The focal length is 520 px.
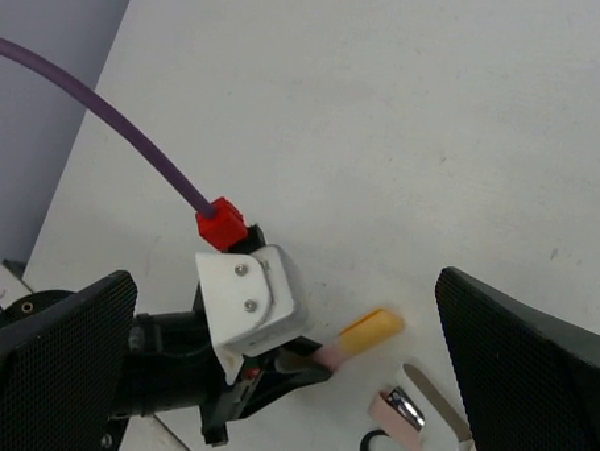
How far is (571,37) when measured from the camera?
34.2 centimetres

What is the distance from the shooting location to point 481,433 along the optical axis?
0.119 m

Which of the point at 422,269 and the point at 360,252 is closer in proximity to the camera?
the point at 422,269

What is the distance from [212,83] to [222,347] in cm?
38.7

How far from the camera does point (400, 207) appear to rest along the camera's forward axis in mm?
392

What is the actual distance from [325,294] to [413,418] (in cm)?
12.1

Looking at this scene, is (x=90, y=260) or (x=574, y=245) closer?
(x=574, y=245)

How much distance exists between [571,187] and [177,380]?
26.4cm

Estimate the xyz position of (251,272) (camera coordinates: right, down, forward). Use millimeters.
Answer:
(-23, 22, 244)

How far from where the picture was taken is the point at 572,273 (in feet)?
1.028

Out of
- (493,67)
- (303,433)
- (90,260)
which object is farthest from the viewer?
(90,260)

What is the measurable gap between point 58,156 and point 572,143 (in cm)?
69.0

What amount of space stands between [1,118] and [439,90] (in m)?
0.596

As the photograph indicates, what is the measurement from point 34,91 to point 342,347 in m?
0.589

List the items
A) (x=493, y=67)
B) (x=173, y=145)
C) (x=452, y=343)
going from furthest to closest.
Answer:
(x=173, y=145) > (x=493, y=67) > (x=452, y=343)

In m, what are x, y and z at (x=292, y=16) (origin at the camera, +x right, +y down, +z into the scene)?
(-0.008, -0.208, 0.509)

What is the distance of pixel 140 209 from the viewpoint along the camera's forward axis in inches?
23.25

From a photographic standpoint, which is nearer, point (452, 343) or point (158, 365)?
point (452, 343)

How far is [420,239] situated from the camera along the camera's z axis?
14.84 inches

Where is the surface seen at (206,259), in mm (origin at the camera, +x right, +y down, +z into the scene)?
(-46, 16, 256)

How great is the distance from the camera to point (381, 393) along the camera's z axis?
0.353 meters

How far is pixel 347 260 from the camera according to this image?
410mm

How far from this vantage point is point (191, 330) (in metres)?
0.307
